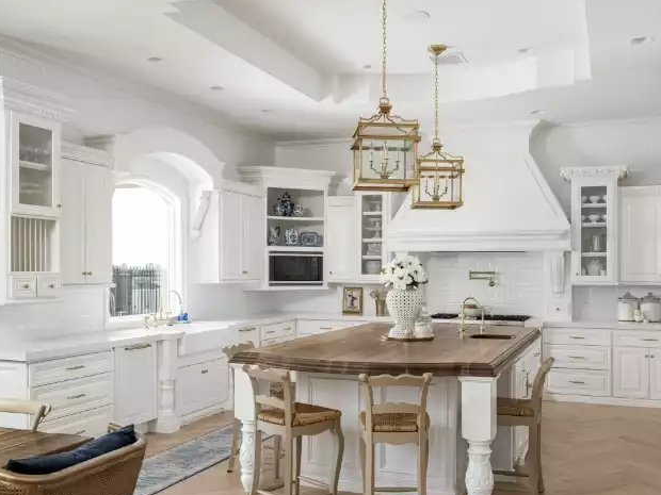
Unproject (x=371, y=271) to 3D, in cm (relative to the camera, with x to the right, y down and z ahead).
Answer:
(47, 28, 837)

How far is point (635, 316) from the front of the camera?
733 centimetres

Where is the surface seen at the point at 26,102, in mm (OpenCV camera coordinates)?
(-1946, -927, 4778)

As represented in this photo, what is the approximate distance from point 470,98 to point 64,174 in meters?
3.64

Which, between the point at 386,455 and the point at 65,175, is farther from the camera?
the point at 65,175

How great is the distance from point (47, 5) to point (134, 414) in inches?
121

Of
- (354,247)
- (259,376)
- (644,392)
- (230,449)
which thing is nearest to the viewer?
(259,376)

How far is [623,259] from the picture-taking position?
24.2ft

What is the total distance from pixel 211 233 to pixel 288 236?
123 cm

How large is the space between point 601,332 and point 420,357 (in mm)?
3829

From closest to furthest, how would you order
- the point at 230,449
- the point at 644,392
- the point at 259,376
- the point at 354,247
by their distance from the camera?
1. the point at 259,376
2. the point at 230,449
3. the point at 644,392
4. the point at 354,247

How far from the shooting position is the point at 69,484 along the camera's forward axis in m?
2.14

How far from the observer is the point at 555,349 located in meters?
7.47

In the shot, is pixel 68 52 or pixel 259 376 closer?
pixel 259 376

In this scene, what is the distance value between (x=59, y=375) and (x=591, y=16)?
414 cm

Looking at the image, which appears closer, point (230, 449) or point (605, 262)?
point (230, 449)

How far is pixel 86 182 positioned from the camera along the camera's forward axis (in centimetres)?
557

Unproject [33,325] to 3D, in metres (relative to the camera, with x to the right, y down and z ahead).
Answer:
(-2.15, 0.57, 5.38)

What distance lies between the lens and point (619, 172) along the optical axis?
731cm

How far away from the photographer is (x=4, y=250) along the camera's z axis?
4.68 meters

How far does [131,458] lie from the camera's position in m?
2.38

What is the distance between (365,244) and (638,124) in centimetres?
319

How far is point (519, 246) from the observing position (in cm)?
748
